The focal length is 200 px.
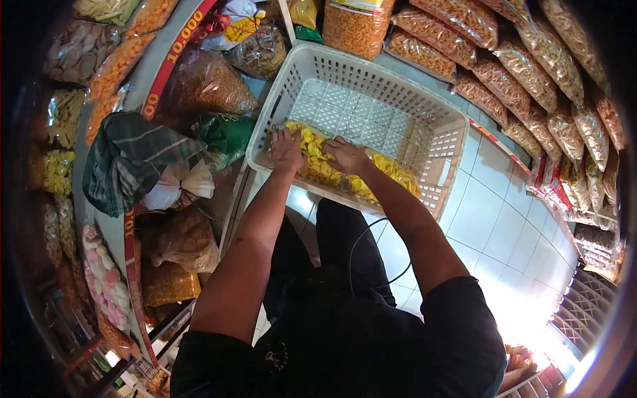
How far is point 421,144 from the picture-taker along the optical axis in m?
0.725

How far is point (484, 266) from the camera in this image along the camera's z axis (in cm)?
79.6

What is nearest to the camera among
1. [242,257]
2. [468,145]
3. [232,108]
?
[242,257]

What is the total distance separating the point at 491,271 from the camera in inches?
30.94

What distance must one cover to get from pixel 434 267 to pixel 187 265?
66.8 centimetres

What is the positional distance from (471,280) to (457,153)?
433mm

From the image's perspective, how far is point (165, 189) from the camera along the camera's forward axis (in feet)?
1.267

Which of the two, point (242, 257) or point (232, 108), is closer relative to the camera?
point (242, 257)

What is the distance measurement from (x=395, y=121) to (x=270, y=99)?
47.7 centimetres

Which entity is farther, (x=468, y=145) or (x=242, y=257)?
(x=468, y=145)

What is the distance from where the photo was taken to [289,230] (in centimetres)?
76.2

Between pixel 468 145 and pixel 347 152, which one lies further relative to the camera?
pixel 468 145

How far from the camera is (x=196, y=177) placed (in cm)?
42.4

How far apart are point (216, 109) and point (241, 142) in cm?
13.3

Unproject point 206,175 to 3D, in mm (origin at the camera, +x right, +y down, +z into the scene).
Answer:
(-274, -50, 438)

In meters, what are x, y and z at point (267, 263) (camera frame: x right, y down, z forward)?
(-0.086, 0.109, 0.311)

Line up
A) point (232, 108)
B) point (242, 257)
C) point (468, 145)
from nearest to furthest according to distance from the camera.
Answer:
1. point (242, 257)
2. point (232, 108)
3. point (468, 145)

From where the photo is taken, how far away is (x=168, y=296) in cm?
52.4

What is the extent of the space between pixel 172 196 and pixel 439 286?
589 mm

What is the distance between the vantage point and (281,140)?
55.4 centimetres

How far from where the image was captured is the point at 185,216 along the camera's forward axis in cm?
56.8

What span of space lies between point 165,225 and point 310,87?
72.0 cm

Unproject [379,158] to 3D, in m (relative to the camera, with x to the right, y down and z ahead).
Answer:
(0.194, -0.119, 0.635)
